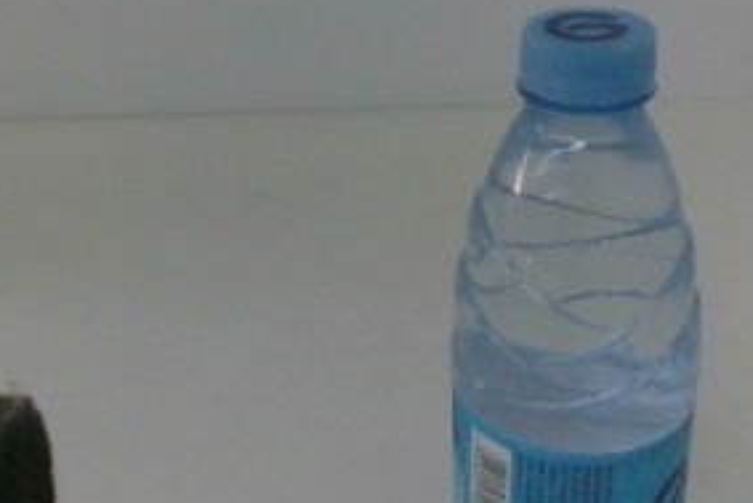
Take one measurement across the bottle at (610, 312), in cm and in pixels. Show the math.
Real size ≈ 5.8 cm
Edges: (458, 312), (698, 312)
Size in pixels = 698 − 458 = 240 px
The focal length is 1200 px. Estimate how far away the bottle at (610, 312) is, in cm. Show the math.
Depth = focal length × real size ÷ size in pixels = 1200 × 5.8 ÷ 240 = 29.0 cm
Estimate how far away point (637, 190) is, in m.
0.272
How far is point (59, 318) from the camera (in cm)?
47.3
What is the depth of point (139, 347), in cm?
45.2
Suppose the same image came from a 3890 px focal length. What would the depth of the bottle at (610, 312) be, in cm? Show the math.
Depth = focal length × real size ÷ size in pixels = 3890 × 5.8 ÷ 240 = 94.0 cm
